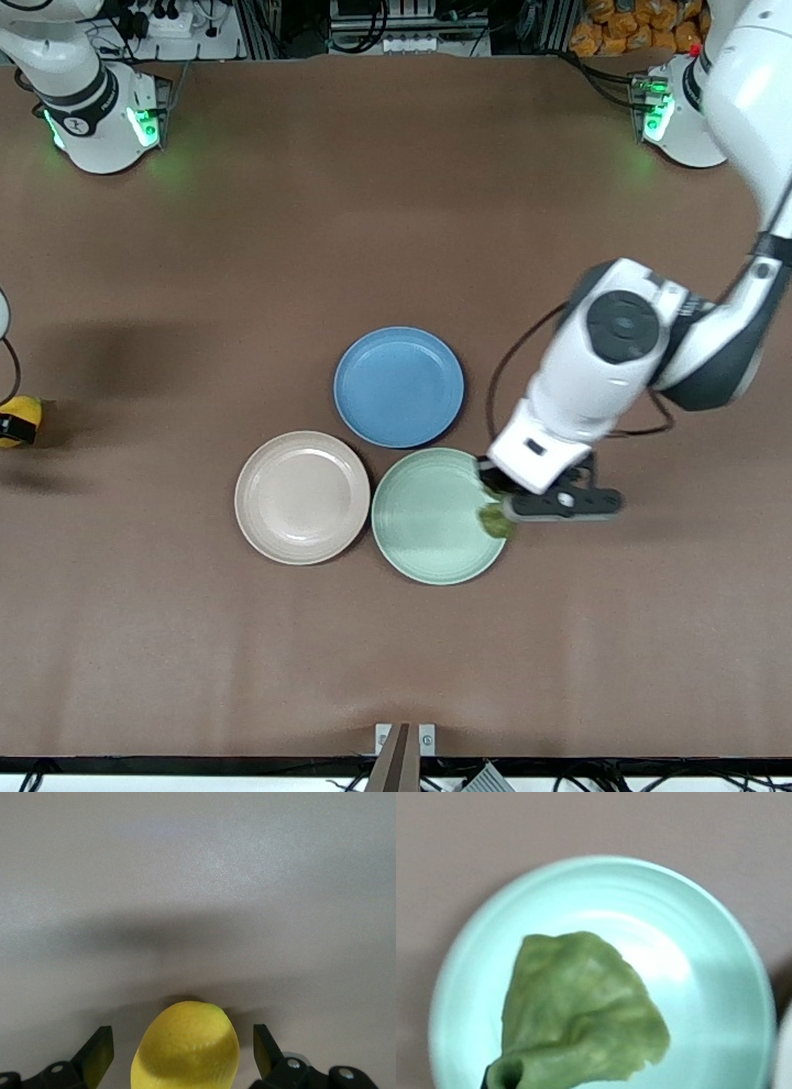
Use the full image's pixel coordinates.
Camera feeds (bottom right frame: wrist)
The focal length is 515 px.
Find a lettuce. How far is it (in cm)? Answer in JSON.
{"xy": [581, 1023], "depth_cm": 14.3}
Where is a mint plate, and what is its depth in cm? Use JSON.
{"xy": [714, 992], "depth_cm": 32.0}
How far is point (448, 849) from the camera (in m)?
0.309
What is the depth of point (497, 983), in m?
0.292
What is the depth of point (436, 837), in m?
0.308
